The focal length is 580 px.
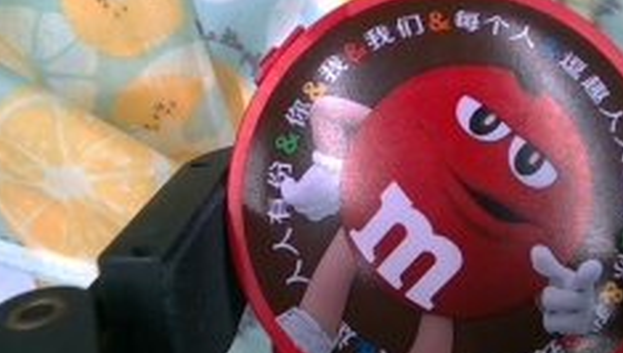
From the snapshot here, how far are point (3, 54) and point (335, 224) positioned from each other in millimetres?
146

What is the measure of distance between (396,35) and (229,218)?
3.5 centimetres

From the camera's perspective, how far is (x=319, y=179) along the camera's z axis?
0.082 meters

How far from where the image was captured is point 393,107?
8.0 cm

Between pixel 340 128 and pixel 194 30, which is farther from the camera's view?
pixel 194 30

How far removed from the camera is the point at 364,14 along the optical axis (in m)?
0.079

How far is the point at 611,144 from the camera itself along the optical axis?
0.250 feet

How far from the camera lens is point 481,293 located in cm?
8.0

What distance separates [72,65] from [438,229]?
152 millimetres

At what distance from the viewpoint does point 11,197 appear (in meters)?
0.165

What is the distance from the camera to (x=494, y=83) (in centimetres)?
7.7

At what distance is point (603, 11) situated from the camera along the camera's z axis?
0.161m

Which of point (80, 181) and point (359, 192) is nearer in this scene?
point (359, 192)

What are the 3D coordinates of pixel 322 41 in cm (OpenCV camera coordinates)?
(0.2, -1.9, 8.0)

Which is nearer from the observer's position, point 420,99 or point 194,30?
point 420,99

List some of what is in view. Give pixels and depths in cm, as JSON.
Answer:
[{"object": "round red candy tin", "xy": [454, 208], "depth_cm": 8.0}]

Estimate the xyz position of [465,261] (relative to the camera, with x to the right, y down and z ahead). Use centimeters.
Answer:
(2.2, 1.2, 8.0)

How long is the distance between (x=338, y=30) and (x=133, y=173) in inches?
3.85
